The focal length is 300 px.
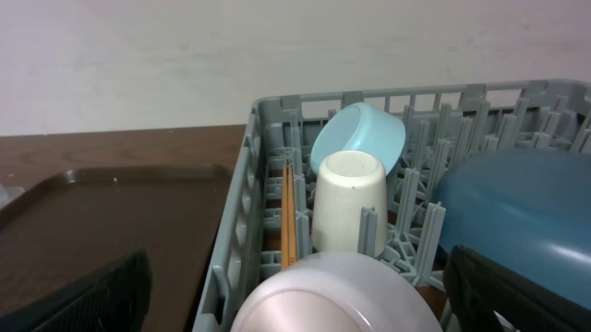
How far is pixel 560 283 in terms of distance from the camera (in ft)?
0.619

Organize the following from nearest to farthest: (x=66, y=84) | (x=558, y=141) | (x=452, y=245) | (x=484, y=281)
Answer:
(x=484, y=281) → (x=452, y=245) → (x=558, y=141) → (x=66, y=84)

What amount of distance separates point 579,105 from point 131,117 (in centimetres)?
78.1

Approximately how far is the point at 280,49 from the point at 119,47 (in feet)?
0.991

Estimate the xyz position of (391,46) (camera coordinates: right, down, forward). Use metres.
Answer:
(0.177, -0.213, 0.537)

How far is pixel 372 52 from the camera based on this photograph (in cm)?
54.2

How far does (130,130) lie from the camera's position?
0.636 meters

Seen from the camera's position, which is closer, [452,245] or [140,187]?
[452,245]

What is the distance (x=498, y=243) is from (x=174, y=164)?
447 mm

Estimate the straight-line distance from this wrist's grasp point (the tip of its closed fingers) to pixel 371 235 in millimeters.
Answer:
159

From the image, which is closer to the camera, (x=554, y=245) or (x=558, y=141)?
(x=554, y=245)

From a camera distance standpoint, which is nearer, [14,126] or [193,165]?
[193,165]

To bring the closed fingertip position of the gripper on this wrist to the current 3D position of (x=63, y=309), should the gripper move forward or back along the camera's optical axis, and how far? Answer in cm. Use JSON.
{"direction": "back", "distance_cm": 3.8}

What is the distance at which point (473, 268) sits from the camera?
83 mm

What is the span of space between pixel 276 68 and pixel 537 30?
0.463m

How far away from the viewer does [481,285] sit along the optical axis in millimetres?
80

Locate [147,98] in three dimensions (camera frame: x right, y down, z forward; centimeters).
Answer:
(-29.4, -13.4, 60.3)

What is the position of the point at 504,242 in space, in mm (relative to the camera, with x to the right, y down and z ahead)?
(153, 56, 214)

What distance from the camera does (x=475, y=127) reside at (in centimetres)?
44.0

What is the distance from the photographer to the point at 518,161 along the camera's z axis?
0.896 ft

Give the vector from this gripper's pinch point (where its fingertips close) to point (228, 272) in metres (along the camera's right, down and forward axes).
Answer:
(-0.043, 0.038, 0.106)

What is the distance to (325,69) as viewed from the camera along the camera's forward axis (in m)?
0.561

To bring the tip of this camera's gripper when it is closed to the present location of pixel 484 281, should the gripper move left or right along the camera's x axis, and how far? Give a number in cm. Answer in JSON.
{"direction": "right", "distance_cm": 5.1}

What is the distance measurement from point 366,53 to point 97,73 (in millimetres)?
518

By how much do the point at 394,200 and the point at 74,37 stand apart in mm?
628

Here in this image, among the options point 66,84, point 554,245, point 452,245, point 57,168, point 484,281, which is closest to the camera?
point 484,281

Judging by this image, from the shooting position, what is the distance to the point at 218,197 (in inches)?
15.94
